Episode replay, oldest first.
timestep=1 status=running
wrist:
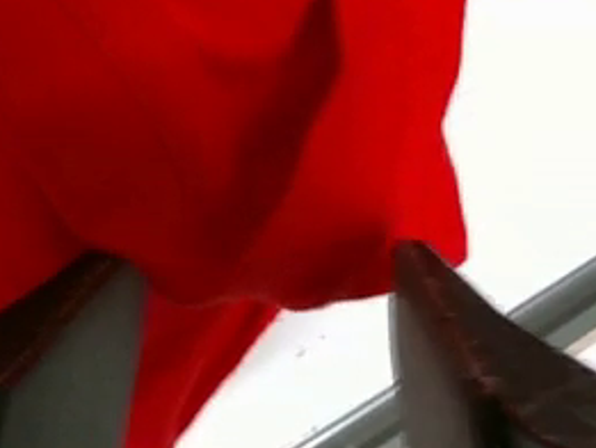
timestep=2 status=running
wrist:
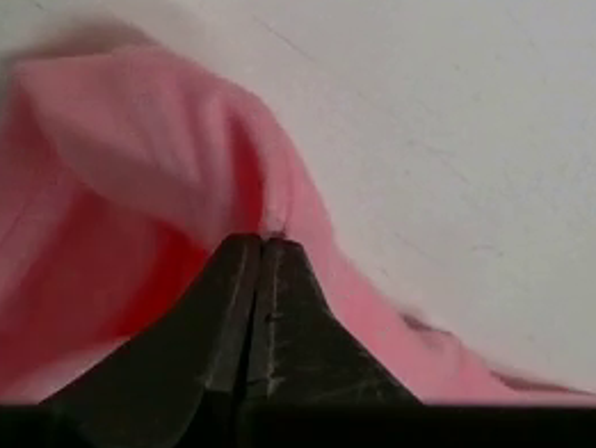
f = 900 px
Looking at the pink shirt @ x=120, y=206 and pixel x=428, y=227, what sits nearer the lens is the pink shirt @ x=120, y=206.
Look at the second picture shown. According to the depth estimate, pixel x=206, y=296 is 11.4 centimeters from the camera.
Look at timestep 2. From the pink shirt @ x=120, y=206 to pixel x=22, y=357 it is 3.7 centimeters.
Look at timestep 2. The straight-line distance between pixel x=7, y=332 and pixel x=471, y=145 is 12.0 centimeters.
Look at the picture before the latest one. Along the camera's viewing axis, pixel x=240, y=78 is 13.6 centimeters out.
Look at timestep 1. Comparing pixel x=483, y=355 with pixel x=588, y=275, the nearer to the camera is pixel x=483, y=355.
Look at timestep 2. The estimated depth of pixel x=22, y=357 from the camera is 17.7 centimeters.
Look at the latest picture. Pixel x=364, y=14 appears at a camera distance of 18.1 centimeters.
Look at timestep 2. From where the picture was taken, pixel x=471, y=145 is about 22.7 centimeters away.
